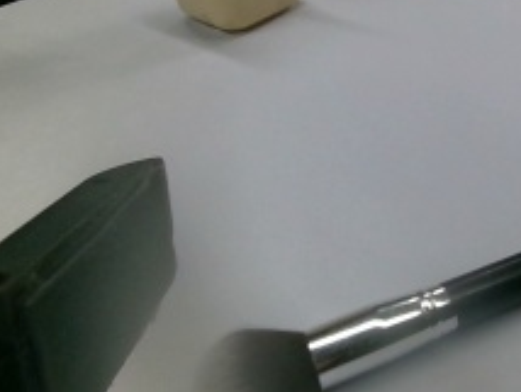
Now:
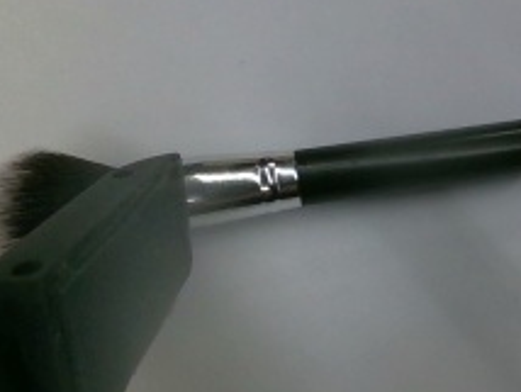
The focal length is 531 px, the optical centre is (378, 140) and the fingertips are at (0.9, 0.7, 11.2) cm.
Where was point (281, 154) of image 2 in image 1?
[431, 287]
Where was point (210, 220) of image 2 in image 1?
[389, 354]
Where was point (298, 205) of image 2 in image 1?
[455, 326]
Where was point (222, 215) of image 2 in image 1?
[398, 346]
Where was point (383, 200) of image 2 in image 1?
[519, 311]
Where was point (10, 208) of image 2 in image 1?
[228, 387]
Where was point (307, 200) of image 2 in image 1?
[462, 317]
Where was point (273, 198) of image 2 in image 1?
[436, 321]
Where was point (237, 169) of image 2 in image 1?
[402, 303]
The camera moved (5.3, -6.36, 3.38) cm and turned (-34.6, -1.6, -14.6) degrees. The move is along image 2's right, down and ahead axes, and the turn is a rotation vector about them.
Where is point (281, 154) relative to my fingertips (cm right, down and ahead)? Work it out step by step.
Match in image 1: (431, 287)
Lens distortion: small
Without the rotation = (431, 287) rotated by (34.6, 1.6, 14.6) degrees = (450, -29)
Parallax in y = -29 − 154 = -183 px
Pixels from centre = -29 − 140 = -169 px
Depth = (focal length × move down − pixels from centre × move ahead) / parallax = (531 × (-6.36) − (-169) × 3.38) / (-183) = (-3377.16 − (-571.22)) / (-183) = -2805.94 / (-183) = 15.3 cm
Right of the camera = (x − centre x) × depth / focal length = (281 − 378) × 15.3 / 531 = -2.8 cm
Down from the camera = (y − centre y) × depth / focal length = (154 − 140) × 15.3 / 531 = 0.4 cm
Offset = (right, down, depth) − fingertips = (-2.8, 0.4, 15.3) − (0.9, 0.7, 11.2) = (-3.7, -0.3, 4.1) cm
Is that point where the fingertips would close? no
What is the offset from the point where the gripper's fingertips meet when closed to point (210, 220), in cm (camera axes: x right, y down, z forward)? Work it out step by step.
Match in image 1: (389, 354)
Lens distortion: small
Without the rotation = (389, 354) rotated by (34.6, 1.6, 14.6) degrees = (392, 22)
Parallax in y = 22 − 220 = -198 px
Pixels from centre = 22 − 140 = -118 px
Depth = (focal length × move down − pixels from centre × move ahead) / parallax = (531 × (-6.36) − (-118) × 3.38) / (-198) = (-3377.16 − (-398.84)) / (-198) = -2978.32 / (-198) = 15.0 cm
Right of the camera = (x − centre x) × depth / focal length = (210 − 378) × 15.0 / 531 = -4.7 cm
Down from the camera = (y − centre y) × depth / focal length = (220 − 140) × 15.0 / 531 = 2.3 cm
Offset = (right, down, depth) − fingertips = (-4.7, 2.3, 15.0) − (0.9, 0.7, 11.2) = (-5.6, 1.6, 3.8) cm
Is that point where the fingertips would close? no
